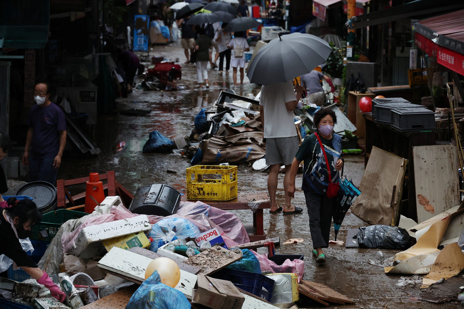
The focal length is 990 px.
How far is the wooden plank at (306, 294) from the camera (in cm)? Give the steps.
Opposite edges: (297, 287), (328, 303)
Real size ≈ 30.6 cm
Size in the image = √((328 − 297)² + (303 − 287)²) = 35 px
Depth = focal length × real size / size in the image = 990 × 30.6 / 35 = 865.5 cm
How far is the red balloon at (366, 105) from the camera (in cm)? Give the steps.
Opposite edges: (365, 96), (365, 112)
Real size ≈ 29.9 cm
Size in the image = 112 − 96 = 16 px
Depth = focal length × real size / size in the image = 990 × 29.9 / 16 = 1850.1 cm
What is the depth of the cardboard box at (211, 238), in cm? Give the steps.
Opposite edges: (196, 244), (220, 234)
Real size ≈ 25.0 cm
Size in the image = √((220 − 196)² + (244 − 234)²) = 26 px
Depth = focal length × real size / size in the image = 990 × 25.0 / 26 = 951.9 cm
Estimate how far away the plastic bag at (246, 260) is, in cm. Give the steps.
Opposite edges: (226, 267), (261, 272)
Real size ≈ 30.7 cm
Size in the image = √((261 − 226)² + (272 − 267)²) = 35 px
Depth = focal length × real size / size in the image = 990 × 30.7 / 35 = 868.4 cm
